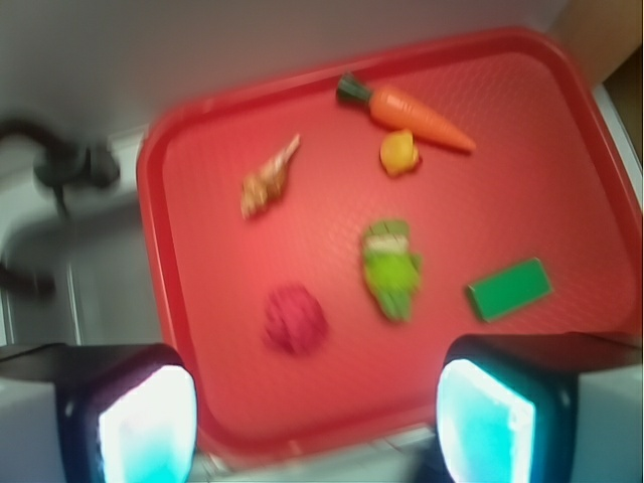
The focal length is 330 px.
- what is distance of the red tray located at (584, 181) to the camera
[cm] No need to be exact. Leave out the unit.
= 28
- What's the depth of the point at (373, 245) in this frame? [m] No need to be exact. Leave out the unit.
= 0.26
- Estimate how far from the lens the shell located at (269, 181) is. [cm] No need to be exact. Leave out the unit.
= 28
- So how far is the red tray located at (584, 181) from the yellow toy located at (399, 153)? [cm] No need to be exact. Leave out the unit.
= 17
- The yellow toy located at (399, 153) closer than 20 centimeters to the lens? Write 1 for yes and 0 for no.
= 0
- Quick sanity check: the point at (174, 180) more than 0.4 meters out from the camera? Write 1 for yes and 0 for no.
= 0
